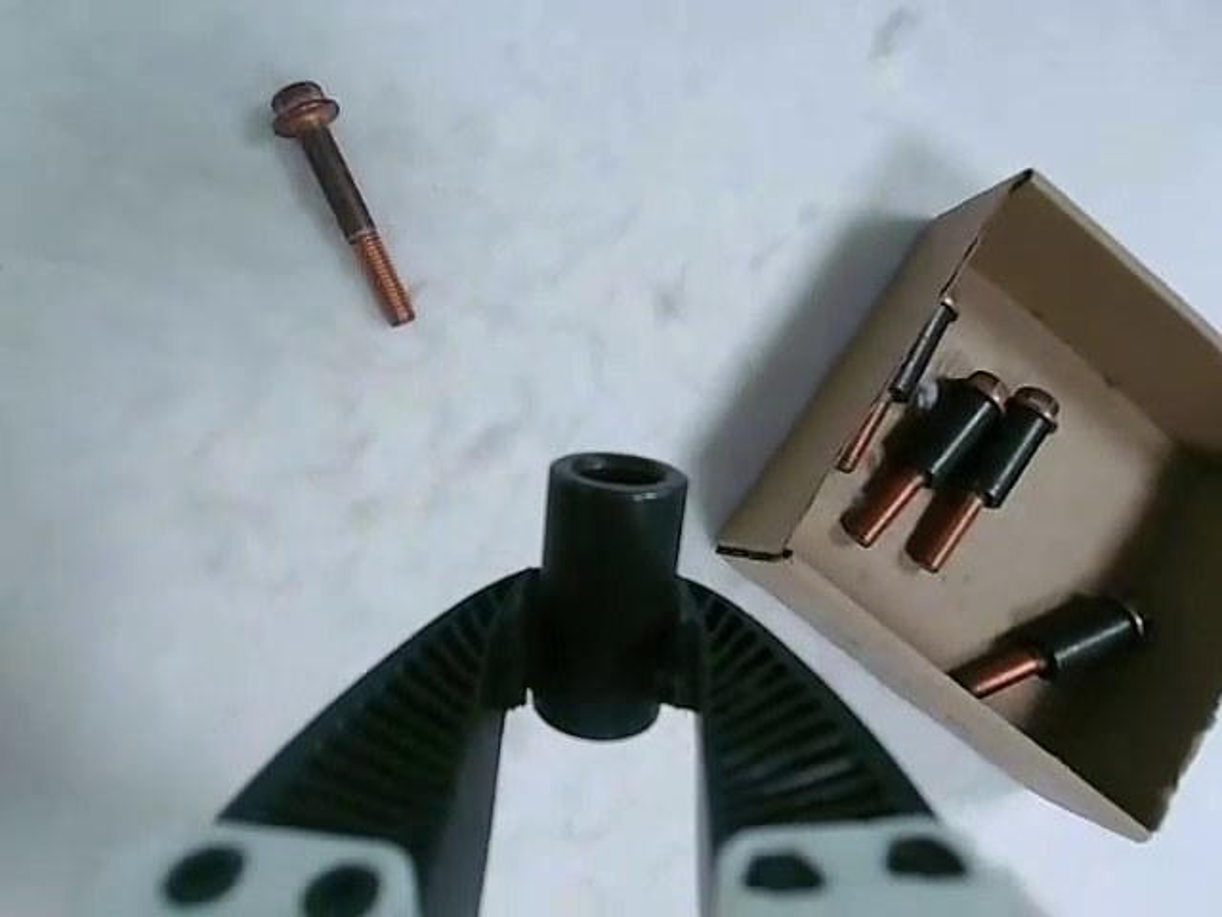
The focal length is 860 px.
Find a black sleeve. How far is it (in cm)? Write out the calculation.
Pixel: (611, 574)
Edges: (611, 453), (611, 740)
Size in the image = 740 - 453 = 287 px
Actual size: about 4.0 cm
Depth = focal length * actual size / size in the image = 860 * 4.0 / 287 = 12.0 cm
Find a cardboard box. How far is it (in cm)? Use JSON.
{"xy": [1070, 251], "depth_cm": 28.2}
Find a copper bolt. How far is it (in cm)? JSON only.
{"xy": [342, 201], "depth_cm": 25.1}
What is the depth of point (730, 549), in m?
0.28
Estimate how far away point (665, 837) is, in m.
0.27
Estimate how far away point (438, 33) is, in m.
0.27
